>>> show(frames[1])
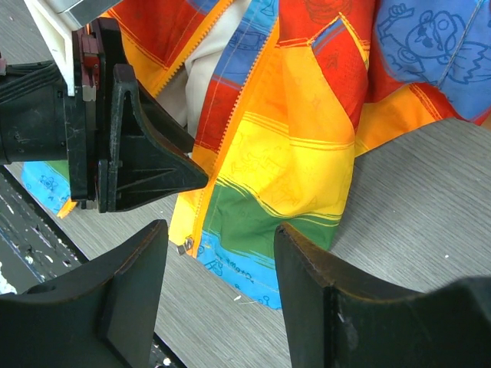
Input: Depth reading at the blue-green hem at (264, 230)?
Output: About 9.8 inches.
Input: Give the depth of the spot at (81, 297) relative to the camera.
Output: 2.4 inches, roughly.
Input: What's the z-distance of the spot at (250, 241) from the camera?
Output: About 10.3 inches.
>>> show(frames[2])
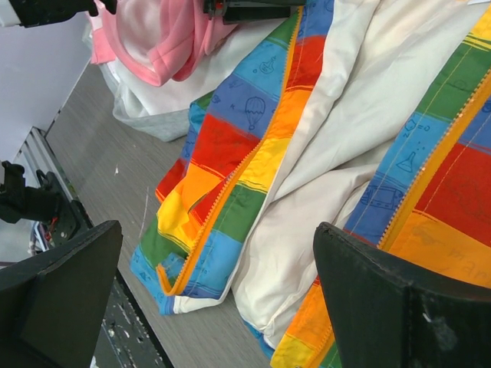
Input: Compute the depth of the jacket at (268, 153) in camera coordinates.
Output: It's roughly 12.5 inches from the lens.
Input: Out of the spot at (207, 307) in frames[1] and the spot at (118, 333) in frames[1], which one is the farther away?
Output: The spot at (207, 307) in frames[1] lies farther out.
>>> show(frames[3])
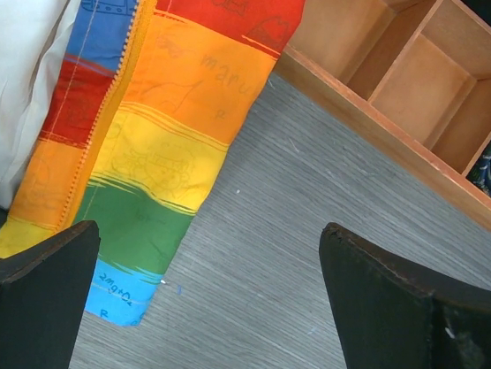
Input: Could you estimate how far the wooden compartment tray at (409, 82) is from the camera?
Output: That's 11.6 inches.
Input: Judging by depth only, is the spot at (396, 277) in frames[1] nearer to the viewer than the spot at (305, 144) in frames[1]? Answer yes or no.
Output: No
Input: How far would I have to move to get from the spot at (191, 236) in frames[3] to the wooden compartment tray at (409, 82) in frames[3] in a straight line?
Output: roughly 7.9 inches
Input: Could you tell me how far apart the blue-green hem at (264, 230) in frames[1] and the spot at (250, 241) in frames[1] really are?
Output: It's about 0.7 inches.
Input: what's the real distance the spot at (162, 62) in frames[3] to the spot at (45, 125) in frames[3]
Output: 3.2 inches
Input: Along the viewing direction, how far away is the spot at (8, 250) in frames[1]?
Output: Roughly 15.8 inches from the viewpoint.
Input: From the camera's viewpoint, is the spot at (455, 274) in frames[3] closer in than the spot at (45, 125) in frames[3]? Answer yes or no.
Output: No
